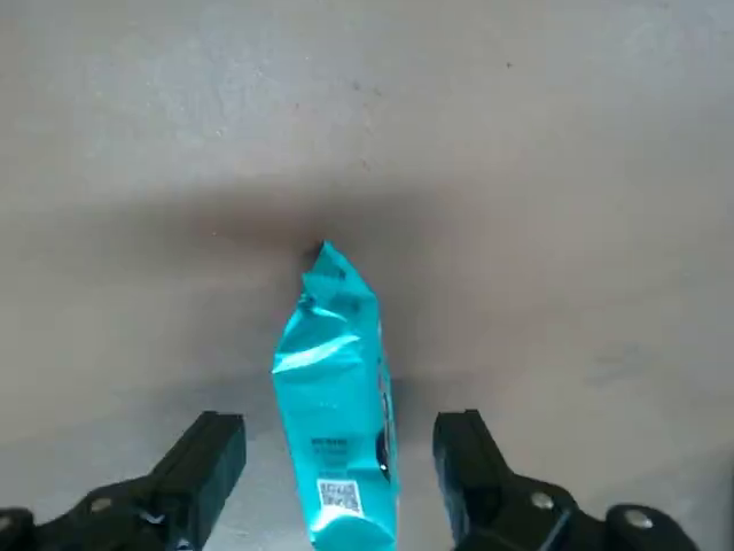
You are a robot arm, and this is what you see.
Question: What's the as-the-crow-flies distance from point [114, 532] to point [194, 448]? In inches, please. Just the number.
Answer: 1.2

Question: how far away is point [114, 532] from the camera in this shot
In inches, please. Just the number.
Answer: 3.3

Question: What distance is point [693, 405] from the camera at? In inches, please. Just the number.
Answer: 9.7

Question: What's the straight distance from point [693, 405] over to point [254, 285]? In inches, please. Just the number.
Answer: 9.7

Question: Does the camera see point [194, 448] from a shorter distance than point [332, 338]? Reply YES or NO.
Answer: YES

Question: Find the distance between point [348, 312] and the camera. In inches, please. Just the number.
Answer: 5.7

